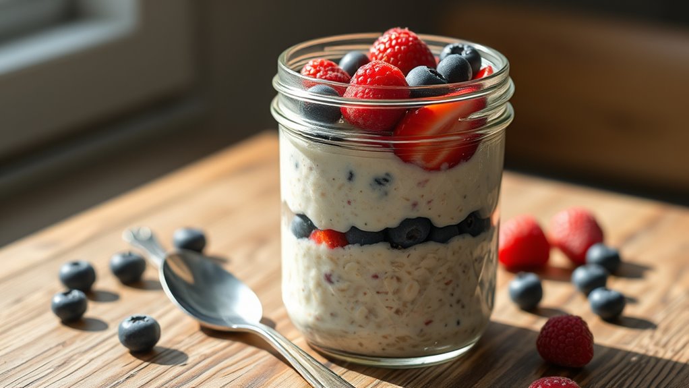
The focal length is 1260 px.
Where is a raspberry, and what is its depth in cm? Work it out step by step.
Position in the image: (363, 92)
Edge pixels: (365, 129), (386, 63)
Size in the image = sqrt((386 - 365)**2 + (129 - 63)**2) = 69 px
True size ~ 2.3 cm
Distance = focal length * true size / size in the image = 1260 * 2.3 / 69 = 42.0 cm
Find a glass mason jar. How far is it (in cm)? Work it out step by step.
Position in the image: (392, 210)
Edge pixels: (375, 34), (389, 364)
Size in the image = sqrt((389 - 375)**2 + (364 - 34)**2) = 330 px
True size ~ 11.4 cm
Distance = focal length * true size / size in the image = 1260 * 11.4 / 330 = 43.5 cm
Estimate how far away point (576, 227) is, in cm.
55.5
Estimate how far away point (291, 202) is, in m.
0.45
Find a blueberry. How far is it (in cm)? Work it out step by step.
Position in the image: (464, 53)
Edge pixels: (444, 46), (480, 62)
Size in the image = sqrt((480 - 444)**2 + (62 - 46)**2) = 39 px
True size ~ 1.4 cm
Distance = focal length * true size / size in the image = 1260 * 1.4 / 39 = 45.2 cm
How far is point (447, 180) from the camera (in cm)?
42.8
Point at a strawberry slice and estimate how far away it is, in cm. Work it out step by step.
Position in the image: (436, 131)
Edge pixels: (396, 154), (485, 105)
Size in the image = sqrt((485 - 396)**2 + (154 - 105)**2) = 102 px
True size ~ 3.4 cm
Distance = focal length * true size / size in the image = 1260 * 3.4 / 102 = 42.0 cm
